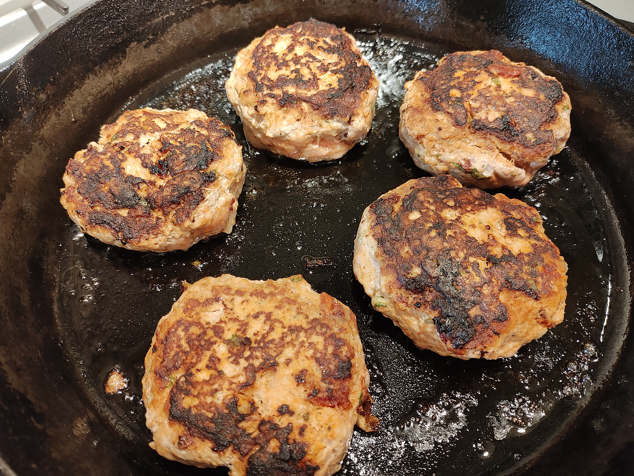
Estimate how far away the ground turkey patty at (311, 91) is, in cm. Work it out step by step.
Edges: (225, 88), (378, 88)
Real span ≈ 8.2 cm
Span in the image = 378 − 225 = 153 px
Focal length ≈ 460 px
Depth = focal length × real span / span in the image = 460 × 8.2 / 153 = 24.7 cm
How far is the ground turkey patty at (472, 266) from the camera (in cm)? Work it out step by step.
Edges: (352, 267), (567, 267)
Real span ≈ 9.0 cm
Span in the image = 567 − 352 = 215 px
Depth = focal length × real span / span in the image = 460 × 9.0 / 215 = 19.3 cm
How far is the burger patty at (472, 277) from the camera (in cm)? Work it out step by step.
Edges: (353, 267), (566, 267)
Real span ≈ 9.0 cm
Span in the image = 566 − 353 = 213 px
Depth = focal length × real span / span in the image = 460 × 9.0 / 213 = 19.4 cm
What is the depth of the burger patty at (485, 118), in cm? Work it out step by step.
Edges: (399, 118), (570, 118)
Real span ≈ 9.1 cm
Span in the image = 570 − 399 = 171 px
Depth = focal length × real span / span in the image = 460 × 9.1 / 171 = 24.5 cm
